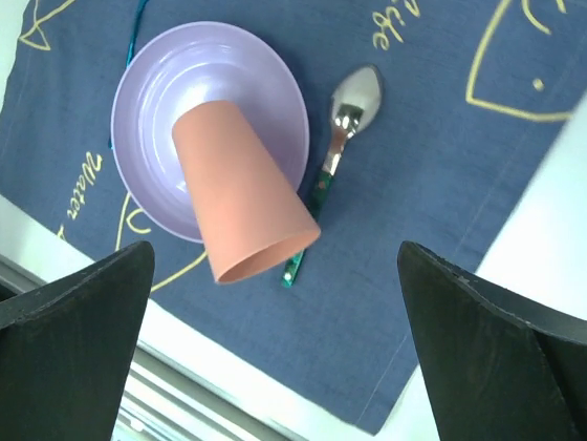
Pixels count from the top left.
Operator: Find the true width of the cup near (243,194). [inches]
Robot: 2.8 in
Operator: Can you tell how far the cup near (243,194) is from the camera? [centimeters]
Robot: 29.2 cm
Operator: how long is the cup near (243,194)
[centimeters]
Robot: 14.0 cm
